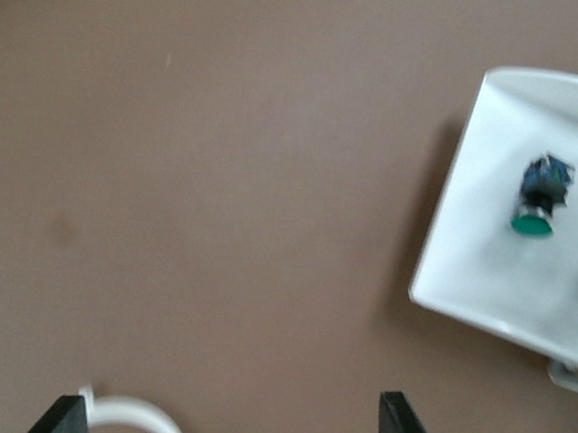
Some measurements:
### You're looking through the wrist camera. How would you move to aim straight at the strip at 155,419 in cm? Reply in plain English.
10.3 centimetres to the left and 17.0 centimetres down, roughly.

